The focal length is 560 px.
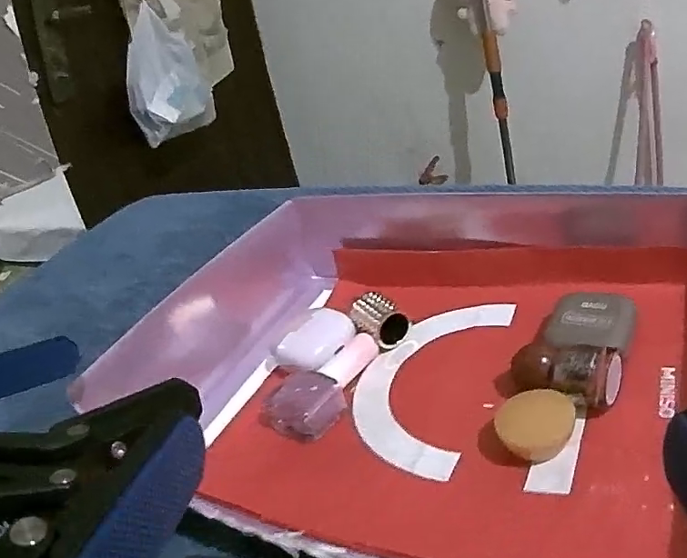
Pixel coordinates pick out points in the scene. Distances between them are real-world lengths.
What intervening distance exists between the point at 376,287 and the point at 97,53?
946 millimetres

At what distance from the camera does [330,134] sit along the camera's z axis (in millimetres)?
1641

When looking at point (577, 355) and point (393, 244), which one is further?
point (393, 244)

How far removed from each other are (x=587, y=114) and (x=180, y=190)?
1033 millimetres

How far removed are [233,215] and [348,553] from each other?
0.479m

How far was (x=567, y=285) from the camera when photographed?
0.330 meters

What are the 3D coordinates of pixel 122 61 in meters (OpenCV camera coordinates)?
(-0.492, -0.456, 1.075)

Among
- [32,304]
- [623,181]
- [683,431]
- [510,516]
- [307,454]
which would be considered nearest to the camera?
[683,431]

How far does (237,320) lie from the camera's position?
373 mm

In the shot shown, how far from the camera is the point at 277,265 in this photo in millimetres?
403

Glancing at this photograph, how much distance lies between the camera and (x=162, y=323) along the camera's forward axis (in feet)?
1.044

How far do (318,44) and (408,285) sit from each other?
1294 mm

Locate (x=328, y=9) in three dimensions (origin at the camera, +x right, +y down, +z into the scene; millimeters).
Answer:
(-62, -740, 1416)

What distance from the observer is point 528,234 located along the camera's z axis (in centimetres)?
33.2

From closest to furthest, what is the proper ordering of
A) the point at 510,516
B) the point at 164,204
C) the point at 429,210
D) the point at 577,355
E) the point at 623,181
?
the point at 510,516 → the point at 577,355 → the point at 429,210 → the point at 164,204 → the point at 623,181

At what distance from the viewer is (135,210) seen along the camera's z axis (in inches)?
28.98

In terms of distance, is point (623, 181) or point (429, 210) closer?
point (429, 210)

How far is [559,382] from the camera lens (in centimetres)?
25.2

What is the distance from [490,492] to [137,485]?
183mm

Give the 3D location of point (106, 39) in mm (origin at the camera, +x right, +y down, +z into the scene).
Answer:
(-517, -490, 1028)

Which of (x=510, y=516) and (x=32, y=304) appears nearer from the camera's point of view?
(x=510, y=516)

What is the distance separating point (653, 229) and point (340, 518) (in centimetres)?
23.4

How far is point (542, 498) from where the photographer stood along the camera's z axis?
21.6 centimetres
